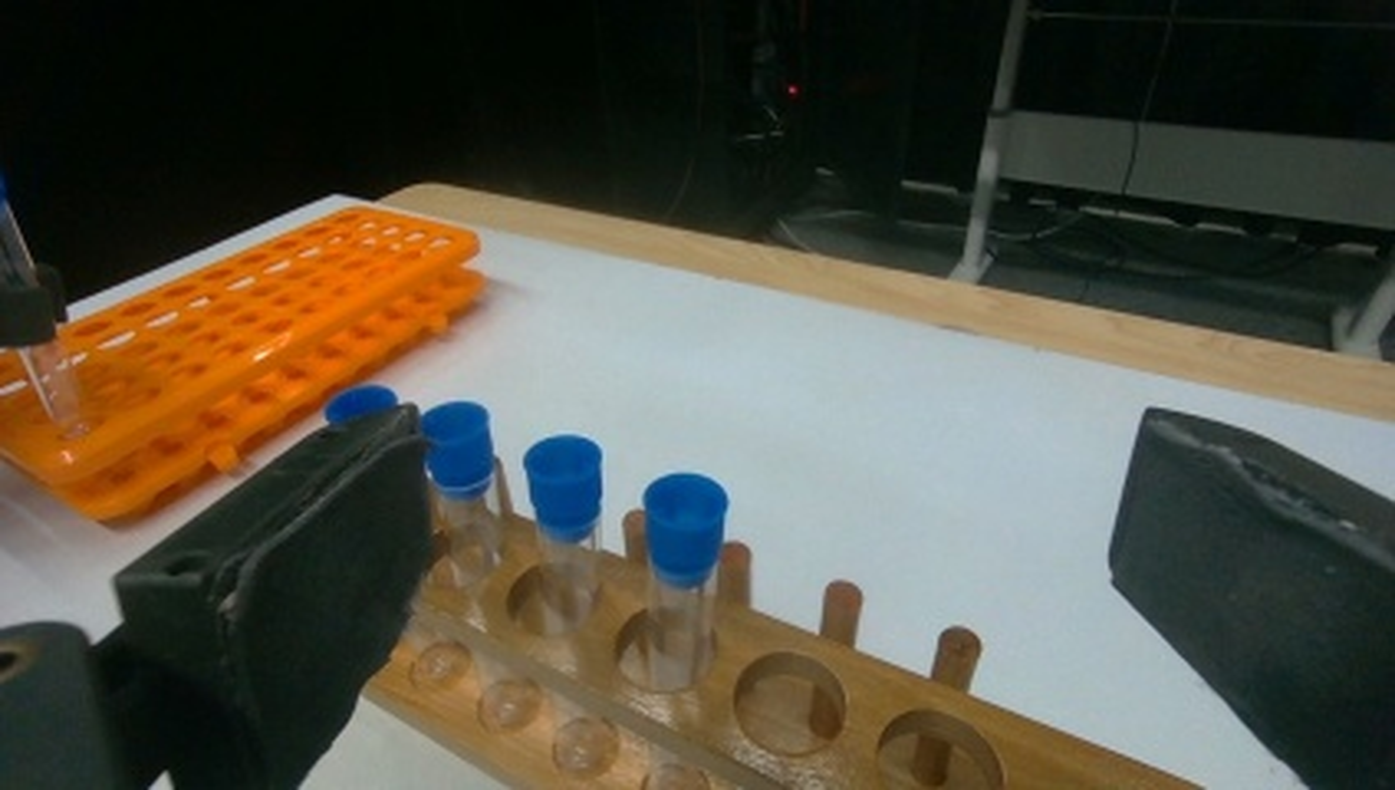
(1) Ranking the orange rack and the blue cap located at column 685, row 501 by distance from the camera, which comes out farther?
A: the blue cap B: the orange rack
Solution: B
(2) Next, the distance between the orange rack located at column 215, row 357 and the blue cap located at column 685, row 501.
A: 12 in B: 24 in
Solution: A
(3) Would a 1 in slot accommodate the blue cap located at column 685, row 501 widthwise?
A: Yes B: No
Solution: A
